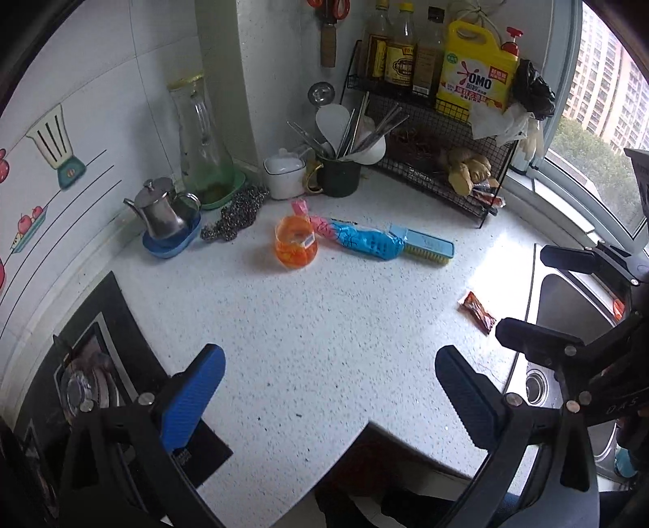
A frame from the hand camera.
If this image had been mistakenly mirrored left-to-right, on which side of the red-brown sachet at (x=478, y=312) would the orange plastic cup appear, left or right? right
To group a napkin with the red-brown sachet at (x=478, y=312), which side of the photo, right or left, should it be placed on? right
